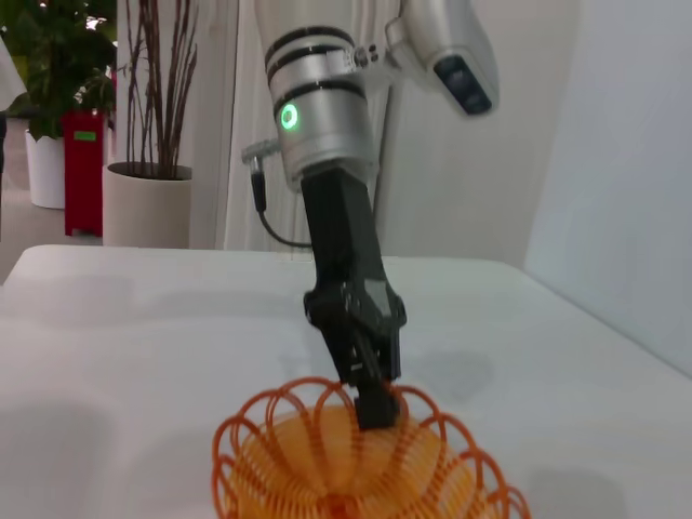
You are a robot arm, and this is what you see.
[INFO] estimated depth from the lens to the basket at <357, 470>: 35.6 cm.
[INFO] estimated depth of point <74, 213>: 287.9 cm.
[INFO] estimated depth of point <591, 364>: 58.4 cm.
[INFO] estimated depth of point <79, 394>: 43.9 cm.
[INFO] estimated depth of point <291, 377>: 49.4 cm.
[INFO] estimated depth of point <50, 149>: 299.0 cm.
